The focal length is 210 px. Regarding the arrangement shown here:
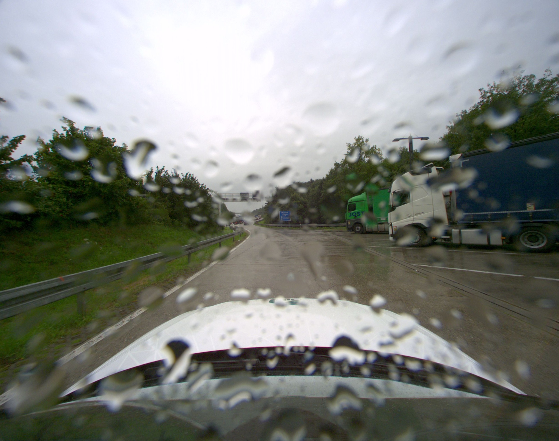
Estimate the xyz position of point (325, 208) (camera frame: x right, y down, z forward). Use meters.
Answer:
(10.93, -2.79, 53.63)

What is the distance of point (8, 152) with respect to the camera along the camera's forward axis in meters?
5.28

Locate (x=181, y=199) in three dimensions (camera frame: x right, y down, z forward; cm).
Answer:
(-830, -157, 1694)

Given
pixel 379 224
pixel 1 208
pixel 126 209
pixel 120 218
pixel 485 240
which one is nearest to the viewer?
pixel 1 208

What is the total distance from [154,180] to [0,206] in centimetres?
1158

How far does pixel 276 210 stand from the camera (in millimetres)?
52594

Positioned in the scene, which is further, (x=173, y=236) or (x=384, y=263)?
(x=173, y=236)

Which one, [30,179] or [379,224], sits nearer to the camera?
[30,179]

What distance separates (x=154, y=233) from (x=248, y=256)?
6709mm

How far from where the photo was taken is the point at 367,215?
19205 mm

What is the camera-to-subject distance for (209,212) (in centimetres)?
2037

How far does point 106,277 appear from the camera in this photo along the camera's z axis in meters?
3.72

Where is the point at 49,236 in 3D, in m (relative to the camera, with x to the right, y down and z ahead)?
(-7.43, 0.56, 6.64)

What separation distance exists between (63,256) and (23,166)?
8.69 ft

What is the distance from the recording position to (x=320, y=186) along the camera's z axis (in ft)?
196

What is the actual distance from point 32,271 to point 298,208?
47.0 m

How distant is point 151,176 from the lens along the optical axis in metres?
16.5

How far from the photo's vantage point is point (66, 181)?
8.40 metres

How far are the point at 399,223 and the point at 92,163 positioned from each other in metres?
14.5

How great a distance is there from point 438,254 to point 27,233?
14.0 m

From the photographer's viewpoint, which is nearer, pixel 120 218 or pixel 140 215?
pixel 120 218

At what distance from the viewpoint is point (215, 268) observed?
6576mm

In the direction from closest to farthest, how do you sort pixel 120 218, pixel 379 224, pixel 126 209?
pixel 126 209 < pixel 120 218 < pixel 379 224
